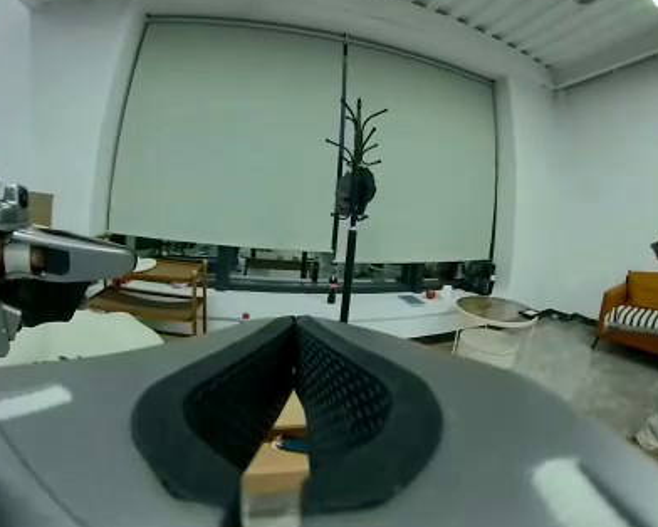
Q1. Distance of pixel (281, 286) from the lens (feet)?
A1. Looks like 6.7 feet.

Q2. What's the distance from my viewpoint to pixel (496, 161) (feet)?
A2. About 7.4 feet.

Q3. In this picture, how far from the camera is pixel (234, 10) (feet)?
A3. 4.0 feet or so.

Q4. Where along the depth axis is pixel (499, 158), counting from the camera (feet)?
A4. Pixel (499, 158) sits about 7.3 feet away.

